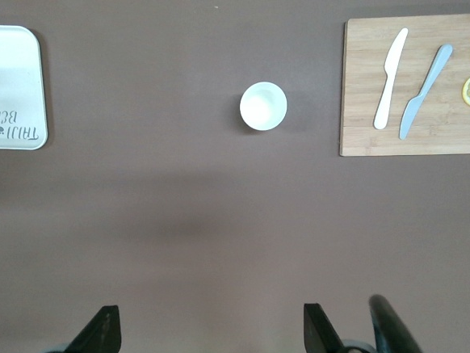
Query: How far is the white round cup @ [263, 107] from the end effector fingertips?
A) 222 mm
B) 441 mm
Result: B
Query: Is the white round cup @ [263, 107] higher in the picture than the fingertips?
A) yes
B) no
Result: A
